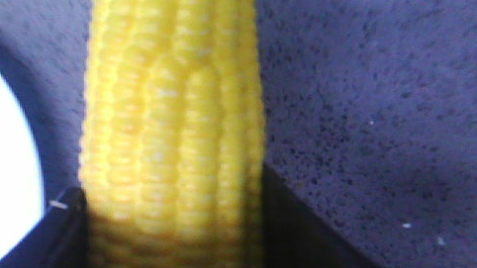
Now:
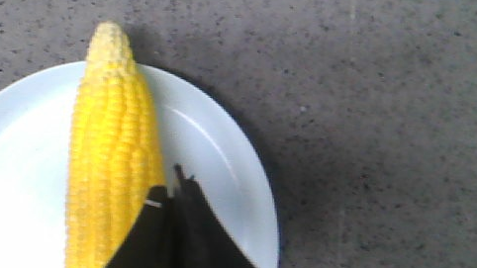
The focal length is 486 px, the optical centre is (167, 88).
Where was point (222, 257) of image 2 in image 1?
on the gripper
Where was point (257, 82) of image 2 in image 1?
[52, 20]
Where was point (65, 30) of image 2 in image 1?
out of view
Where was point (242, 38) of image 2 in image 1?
out of view
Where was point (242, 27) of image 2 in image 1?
out of view
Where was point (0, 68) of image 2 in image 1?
out of view
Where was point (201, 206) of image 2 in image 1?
on the gripper
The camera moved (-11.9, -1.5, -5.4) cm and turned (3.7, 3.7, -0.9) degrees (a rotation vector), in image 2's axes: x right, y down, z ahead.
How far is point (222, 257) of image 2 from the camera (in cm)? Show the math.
Match in image 1: it moves with the camera, so can't triangulate
Depth by eye ≈ 8.1 cm
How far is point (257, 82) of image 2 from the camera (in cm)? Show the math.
Match in image 1: (52, 20)
Lens distortion: small
With the camera's turn undone = (52, 20) rotated by (-3.7, -3.7, 0.9) degrees = (20, 49)
Disparity in x = 20 − 257 = -237 px
Pixels from centre = 20 − 167 = -147 px
Depth = (focal length × move right − pixels from centre × move ahead) / disparity = (486 × (-11.9) − (-147) × (-5.4)) / (-237) = (-5783.4 − 793.8) / (-237) = -6577.2 / (-237) = 27.8 cm
